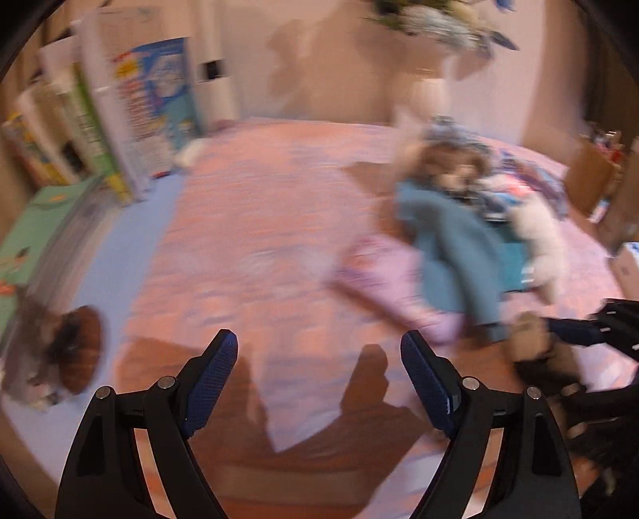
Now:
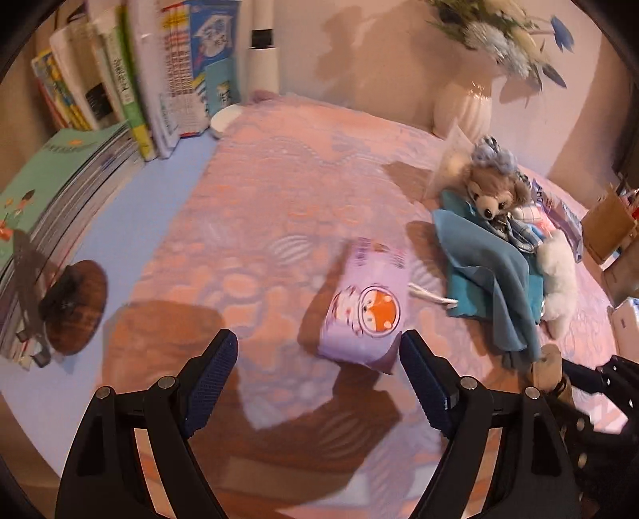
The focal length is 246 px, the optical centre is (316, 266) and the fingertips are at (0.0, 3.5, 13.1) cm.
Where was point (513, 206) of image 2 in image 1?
[475, 178]
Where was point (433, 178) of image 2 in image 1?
[393, 169]
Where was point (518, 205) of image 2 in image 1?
[480, 176]
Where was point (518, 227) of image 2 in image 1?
[483, 198]
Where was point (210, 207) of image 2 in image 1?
[184, 239]
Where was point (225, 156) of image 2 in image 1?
[194, 189]
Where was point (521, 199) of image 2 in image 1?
[481, 169]
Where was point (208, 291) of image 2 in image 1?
[189, 316]
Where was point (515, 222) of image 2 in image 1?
[480, 194]
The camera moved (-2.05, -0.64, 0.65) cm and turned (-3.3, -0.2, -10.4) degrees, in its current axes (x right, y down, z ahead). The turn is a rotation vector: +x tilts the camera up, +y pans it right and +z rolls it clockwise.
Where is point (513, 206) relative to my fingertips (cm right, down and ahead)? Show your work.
Match in image 1: (475, 178)
Lens distortion: too large to triangulate
Depth by eye ≈ 14.9 cm
Right of the camera ≈ 16.1 cm
Down from the camera ≈ -4.9 cm
From the fingertips = (right, down, depth) - fingertips = (16.1, -4.9, 14.9) - (0.0, 3.5, 13.1) = (16.1, -8.4, 1.8) cm
If I closed now, would that point be between the fingertips? no
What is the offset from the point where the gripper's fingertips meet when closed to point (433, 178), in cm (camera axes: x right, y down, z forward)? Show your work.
Match in image 1: (393, 169)
Lens distortion: too large to triangulate
Depth by eye ≈ 19.4 cm
Right of the camera ≈ 10.5 cm
Down from the camera ≈ -7.9 cm
From the fingertips = (right, down, depth) - fingertips = (10.5, -7.9, 19.4) - (0.0, 3.5, 13.1) = (10.5, -11.4, 6.3) cm
If I closed now, would that point be between the fingertips? no
